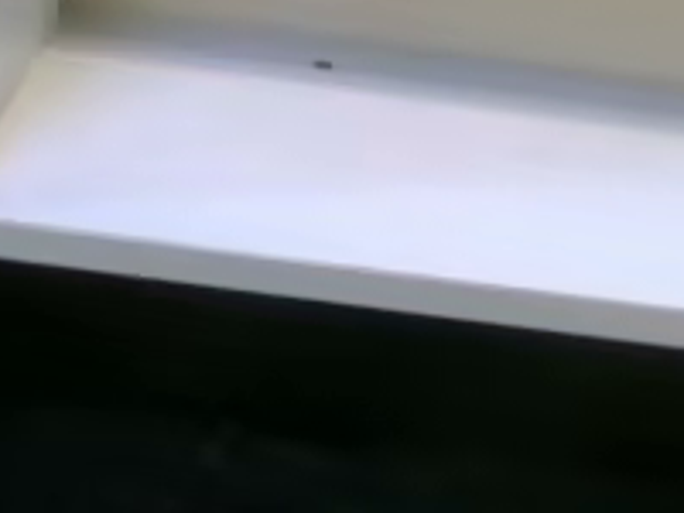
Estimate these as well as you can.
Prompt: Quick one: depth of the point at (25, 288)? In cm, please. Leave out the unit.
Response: 43.5

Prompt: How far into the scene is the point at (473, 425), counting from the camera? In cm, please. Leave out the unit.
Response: 40.6

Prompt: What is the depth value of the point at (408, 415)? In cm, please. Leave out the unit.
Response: 40.6

